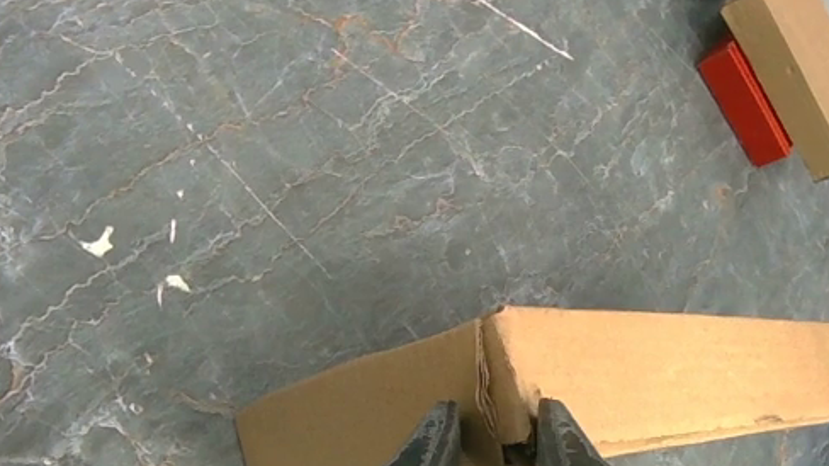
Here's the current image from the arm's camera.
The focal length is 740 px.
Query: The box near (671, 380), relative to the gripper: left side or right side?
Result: right
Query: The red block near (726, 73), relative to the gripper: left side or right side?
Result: right
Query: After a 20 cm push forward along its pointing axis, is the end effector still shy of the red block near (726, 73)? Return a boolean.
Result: true
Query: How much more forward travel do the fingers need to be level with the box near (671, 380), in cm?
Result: 2.3 cm
